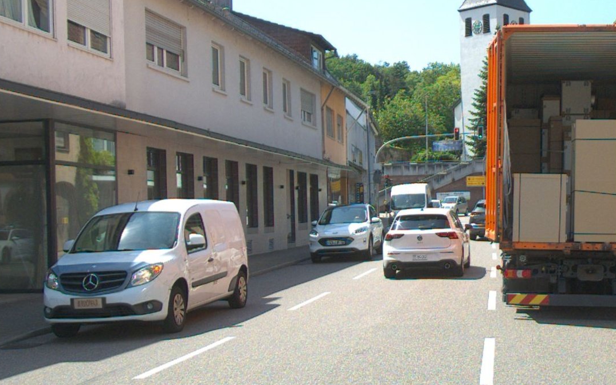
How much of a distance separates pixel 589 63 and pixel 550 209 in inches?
180

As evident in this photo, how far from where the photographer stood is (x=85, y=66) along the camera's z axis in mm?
19500

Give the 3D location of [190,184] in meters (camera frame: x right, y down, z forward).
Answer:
(-3.17, -0.20, 25.67)

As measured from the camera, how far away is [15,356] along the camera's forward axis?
37.1 feet

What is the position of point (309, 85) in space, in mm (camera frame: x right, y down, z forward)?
(77, -4228, 38570)

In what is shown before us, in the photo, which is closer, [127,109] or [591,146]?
[591,146]

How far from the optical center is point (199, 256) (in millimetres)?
13705

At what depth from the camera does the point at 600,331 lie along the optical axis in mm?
11422

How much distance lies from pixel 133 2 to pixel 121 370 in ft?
47.0

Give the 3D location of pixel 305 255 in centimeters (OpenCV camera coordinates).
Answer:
(-9, 197, 3049)

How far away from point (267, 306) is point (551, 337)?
607 cm

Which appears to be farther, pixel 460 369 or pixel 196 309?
pixel 196 309

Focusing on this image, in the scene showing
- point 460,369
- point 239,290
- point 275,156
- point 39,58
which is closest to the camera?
point 460,369

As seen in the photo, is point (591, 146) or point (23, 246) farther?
point (23, 246)

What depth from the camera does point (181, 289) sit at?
13.0m

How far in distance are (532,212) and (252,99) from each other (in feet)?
63.5

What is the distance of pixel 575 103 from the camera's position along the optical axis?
54.9 feet

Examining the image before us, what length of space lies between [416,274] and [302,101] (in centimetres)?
1806

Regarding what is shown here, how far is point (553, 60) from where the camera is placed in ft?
51.2

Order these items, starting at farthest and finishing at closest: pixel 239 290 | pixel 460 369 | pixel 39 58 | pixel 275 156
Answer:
pixel 275 156 → pixel 39 58 → pixel 239 290 → pixel 460 369

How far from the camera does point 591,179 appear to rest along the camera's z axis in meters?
12.4

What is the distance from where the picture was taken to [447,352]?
9725 mm

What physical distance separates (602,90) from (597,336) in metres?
9.62
